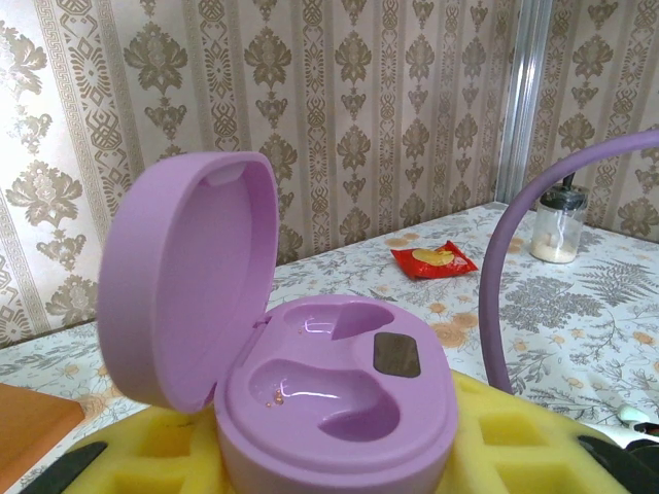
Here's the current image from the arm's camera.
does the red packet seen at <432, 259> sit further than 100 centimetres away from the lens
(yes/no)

No.

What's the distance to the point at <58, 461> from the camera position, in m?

It's 0.057 metres away.

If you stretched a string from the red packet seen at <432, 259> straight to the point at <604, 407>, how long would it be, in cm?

27.4 centimetres or so.

